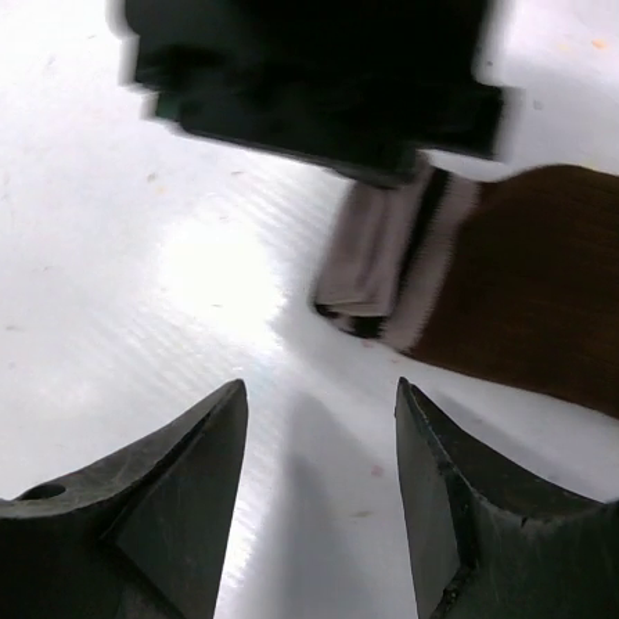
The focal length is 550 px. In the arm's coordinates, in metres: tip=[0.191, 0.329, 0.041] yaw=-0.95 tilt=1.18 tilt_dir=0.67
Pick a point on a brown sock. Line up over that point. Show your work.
Brown sock: pixel (578, 284)
Where the gripper would land: (334, 416)
Error right in the picture ≈ 0.083 m
Error up in the picture ≈ 0.042 m
Picture right, in the arm's axes = (cos(yaw), sin(yaw)) = (cos(-0.95), sin(-0.95)) = (0.582, -0.813)
Picture up, in the arm's axes = (-sin(yaw), cos(yaw)) = (0.813, 0.582)
Move = error right · picture right + error up · picture up = 0.083 · (0.582, -0.813) + 0.042 · (0.813, 0.582) = (0.082, -0.043) m
Target = tip + move = (0.191, 0.329) + (0.082, -0.043) = (0.273, 0.286) m
Length of the move = √(0.082² + (-0.043)²) = 0.093 m
Lined up before moving (within 0.02 m)? 0.093 ≥ 0.02, so no
